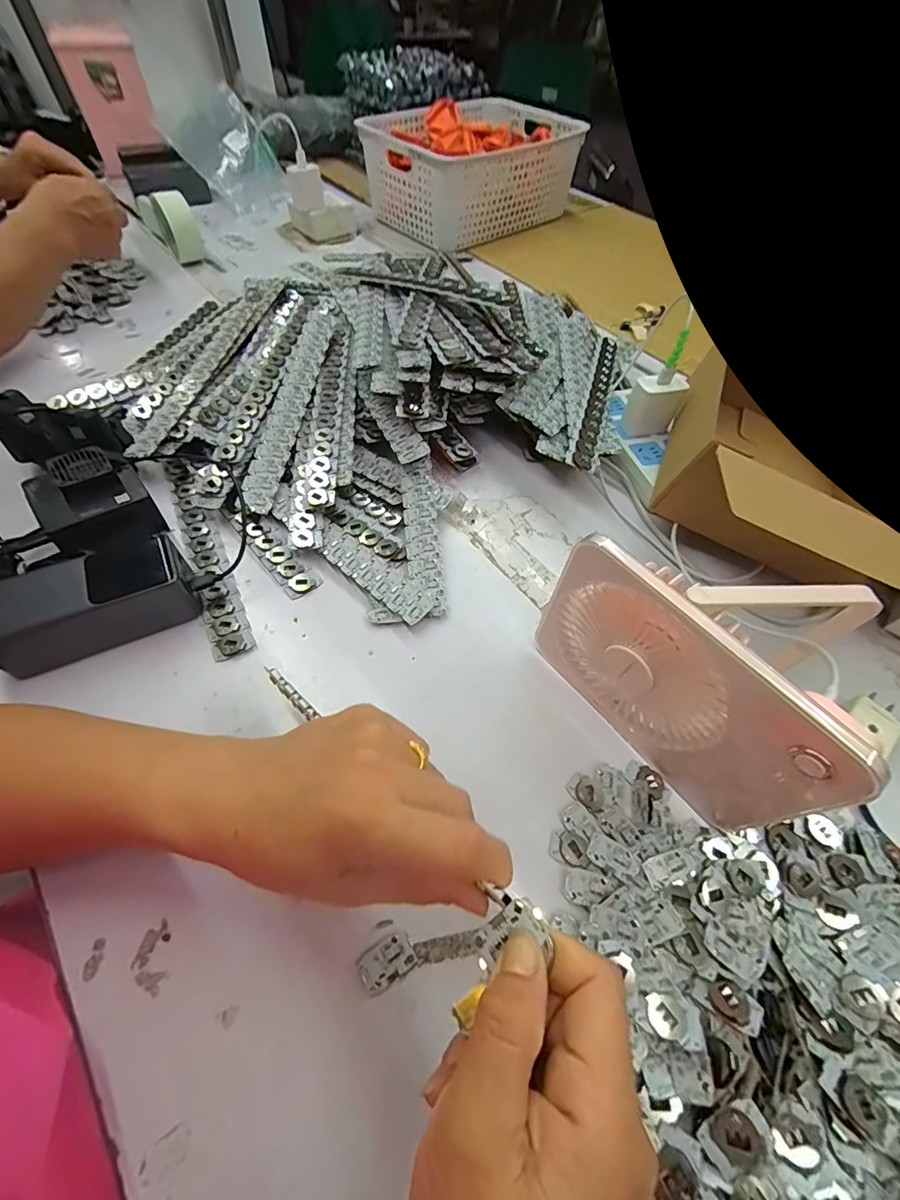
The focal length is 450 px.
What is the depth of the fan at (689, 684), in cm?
28.7
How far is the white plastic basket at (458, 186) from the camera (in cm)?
81.0
